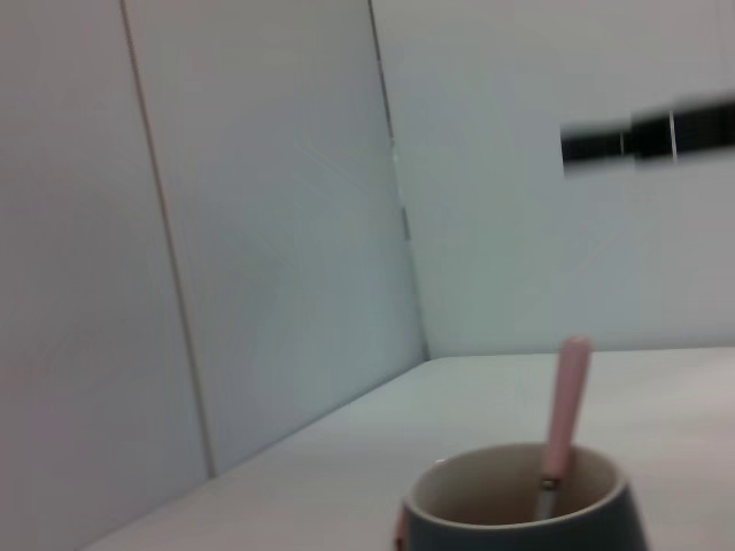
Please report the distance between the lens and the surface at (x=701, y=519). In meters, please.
0.380 m
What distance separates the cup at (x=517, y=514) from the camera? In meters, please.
0.283 m
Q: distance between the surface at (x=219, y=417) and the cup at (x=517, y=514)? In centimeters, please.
38.1 cm
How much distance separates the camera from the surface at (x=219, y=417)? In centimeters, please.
61.5 cm
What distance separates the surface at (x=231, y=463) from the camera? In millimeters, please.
622 mm
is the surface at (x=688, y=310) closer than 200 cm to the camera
yep
